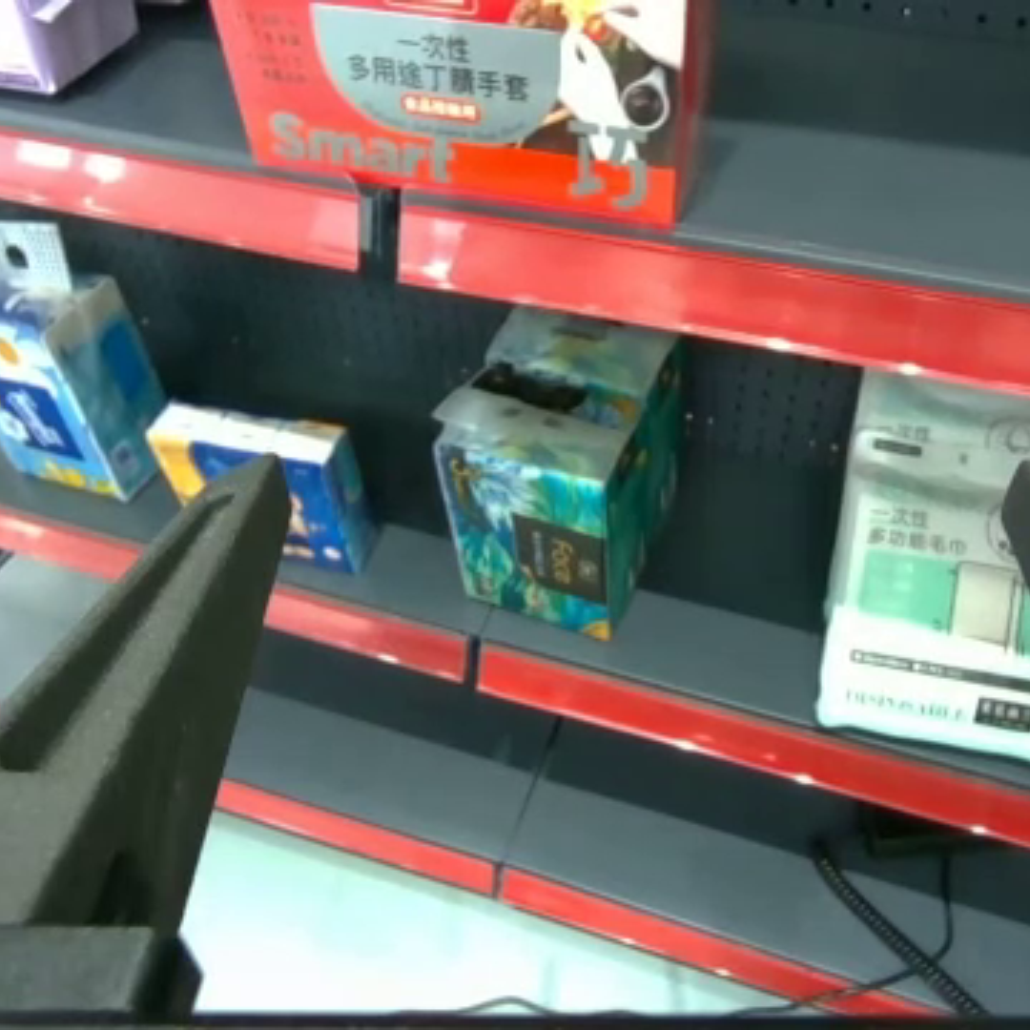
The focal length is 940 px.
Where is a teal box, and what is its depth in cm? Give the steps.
Location: (41, 347)
Opposite edges: (5, 281), (136, 489)
Apparent size = √((136 − 5)² + (489 − 281)²) = 246 px
Real size ≈ 19.4 cm
Depth = focal length × real size / apparent size = 940 × 19.4 / 246 = 74.1 cm
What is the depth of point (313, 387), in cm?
91.9
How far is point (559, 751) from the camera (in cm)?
103.8
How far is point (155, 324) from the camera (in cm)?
96.3
